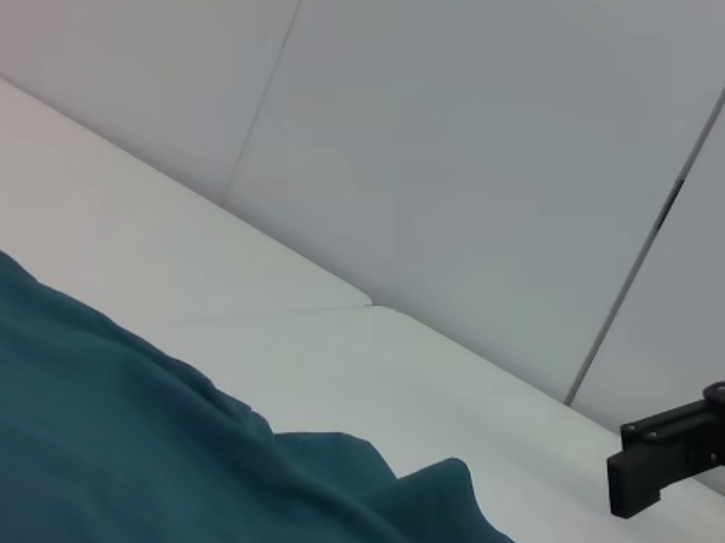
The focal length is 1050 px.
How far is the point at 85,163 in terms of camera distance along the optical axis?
0.95 m

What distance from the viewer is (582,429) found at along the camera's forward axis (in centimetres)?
82.1

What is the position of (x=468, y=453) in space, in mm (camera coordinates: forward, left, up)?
(662, -67, -116)

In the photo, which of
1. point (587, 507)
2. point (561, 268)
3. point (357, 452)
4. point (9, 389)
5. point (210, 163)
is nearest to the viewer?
point (9, 389)

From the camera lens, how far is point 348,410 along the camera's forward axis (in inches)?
25.53

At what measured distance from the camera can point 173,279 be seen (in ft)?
2.46

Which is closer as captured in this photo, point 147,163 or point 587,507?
point 587,507

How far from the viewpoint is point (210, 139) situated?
3.365 ft

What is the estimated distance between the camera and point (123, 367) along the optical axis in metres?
0.55

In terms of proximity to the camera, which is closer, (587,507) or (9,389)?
(9,389)

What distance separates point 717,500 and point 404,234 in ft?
1.13

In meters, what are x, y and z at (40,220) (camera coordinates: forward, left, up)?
(0.751, 0.226, 0.036)

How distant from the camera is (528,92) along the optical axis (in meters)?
0.89

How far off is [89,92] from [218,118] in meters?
0.16

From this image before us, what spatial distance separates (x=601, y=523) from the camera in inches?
25.40

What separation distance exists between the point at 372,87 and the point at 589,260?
25.0cm

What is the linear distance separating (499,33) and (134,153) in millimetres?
392

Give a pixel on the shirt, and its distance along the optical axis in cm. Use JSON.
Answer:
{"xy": [101, 526], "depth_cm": 40.8}
